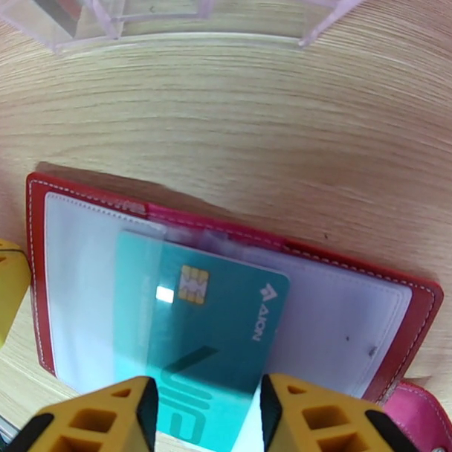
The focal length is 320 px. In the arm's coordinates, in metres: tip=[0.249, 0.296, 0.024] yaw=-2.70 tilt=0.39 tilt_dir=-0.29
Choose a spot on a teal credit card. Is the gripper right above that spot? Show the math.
Teal credit card: at (198, 313)
Spot straight below the gripper: (216, 377)
Error right in the picture ≈ -0.006 m
Error up in the picture ≈ 0.024 m
Picture right, in the arm's axes = (cos(yaw), sin(yaw)) = (cos(-2.70), sin(-2.70)) = (-0.904, -0.427)
Picture up, in the arm's axes = (-sin(yaw), cos(yaw)) = (0.427, -0.904)
Move = error right × picture right + error up × picture up = -0.006 × (-0.904, -0.427) + 0.024 × (0.427, -0.904) = (0.016, -0.019) m
Goal = tip + move = (0.249, 0.296) + (0.016, -0.019) = (0.265, 0.277) m
Length of the move = √(0.016² + (-0.019)²) = 0.025 m
Lined up (within 0.02 m)? 0.025 ≥ 0.02, so no
